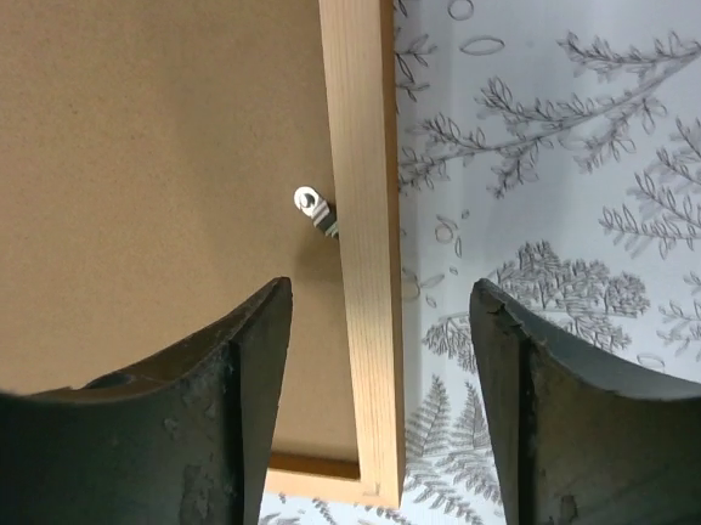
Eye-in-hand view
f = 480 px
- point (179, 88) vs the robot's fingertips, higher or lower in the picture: Higher
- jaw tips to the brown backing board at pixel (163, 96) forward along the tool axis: 1.7 inches
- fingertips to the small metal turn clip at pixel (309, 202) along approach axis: 0.9 inches
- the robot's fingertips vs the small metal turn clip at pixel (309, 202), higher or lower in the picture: Lower
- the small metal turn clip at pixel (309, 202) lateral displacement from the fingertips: Left 0.9 inches
